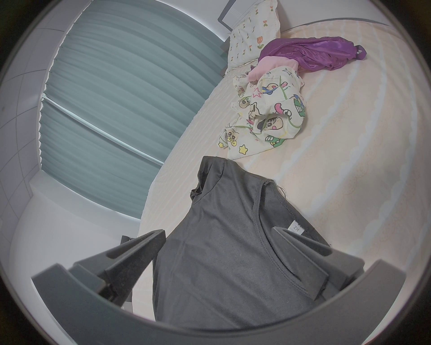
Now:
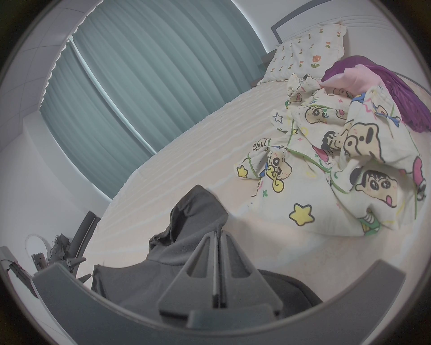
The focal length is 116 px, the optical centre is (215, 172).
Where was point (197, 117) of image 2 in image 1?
[187, 120]
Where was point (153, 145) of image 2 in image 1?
[158, 157]
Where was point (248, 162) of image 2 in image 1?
[221, 139]
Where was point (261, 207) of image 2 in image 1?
[230, 154]
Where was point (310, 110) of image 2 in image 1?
[240, 102]
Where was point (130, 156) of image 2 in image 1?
[142, 174]
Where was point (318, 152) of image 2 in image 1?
[249, 121]
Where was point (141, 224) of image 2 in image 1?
[177, 203]
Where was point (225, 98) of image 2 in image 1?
[204, 95]
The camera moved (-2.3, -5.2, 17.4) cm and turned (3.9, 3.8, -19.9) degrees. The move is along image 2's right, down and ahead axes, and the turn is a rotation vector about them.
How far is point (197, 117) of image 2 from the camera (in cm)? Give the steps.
Match in image 1: (187, 120)
Lens distortion: small
With the camera's turn undone = (187, 120) rotated by (-3.9, -3.8, 19.9) degrees = (198, 121)
Parallax in y = 121 - 117 = 4 px, too small to triangulate
Estimated depth ≈ 124.8 cm
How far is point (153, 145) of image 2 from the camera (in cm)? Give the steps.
Match in image 1: (158, 157)
Lens distortion: too large to triangulate
Estimated depth ≈ 136.3 cm
